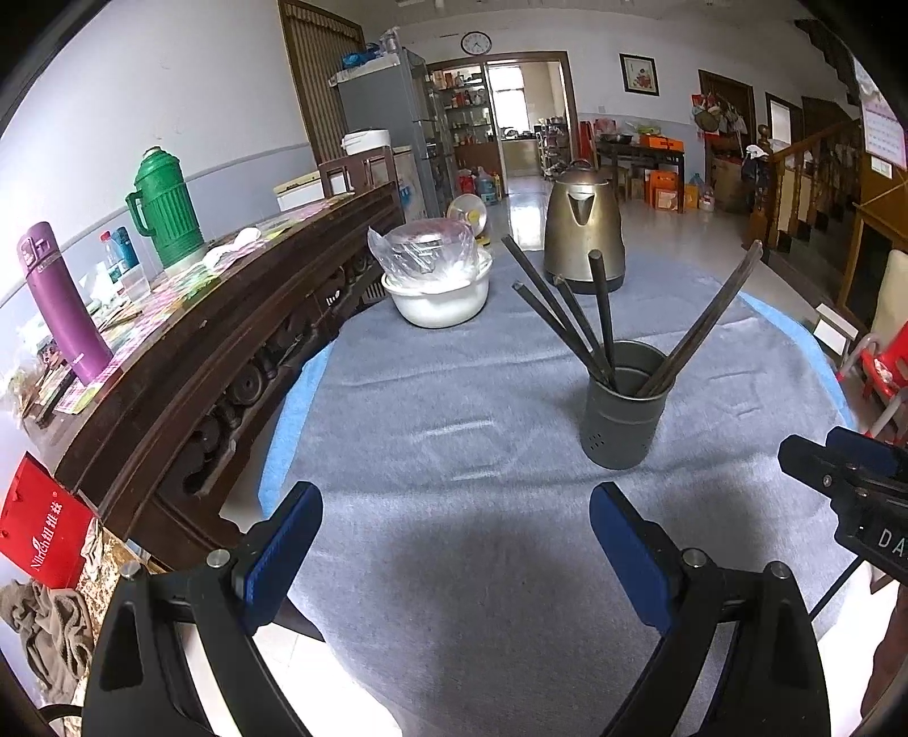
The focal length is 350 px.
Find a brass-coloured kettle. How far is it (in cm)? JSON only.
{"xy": [581, 218], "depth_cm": 48.4}
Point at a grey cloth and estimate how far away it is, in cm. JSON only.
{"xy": [458, 581], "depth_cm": 25.4}
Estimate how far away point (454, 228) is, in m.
0.471
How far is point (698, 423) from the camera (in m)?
0.320
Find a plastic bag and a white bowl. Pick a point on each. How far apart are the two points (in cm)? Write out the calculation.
Plastic bag: at (430, 257), depth ≈ 46.7 cm
White bowl: at (449, 308), depth ≈ 51.3 cm
Offset across the image ≈ 7.0 cm
Depth offset = 51.3 - 46.7 = 4.6 cm
Total distance = √(offset across the image² + depth offset²) = √(7.0² + 4.6²) = 8.4 cm
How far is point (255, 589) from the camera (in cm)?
6.1
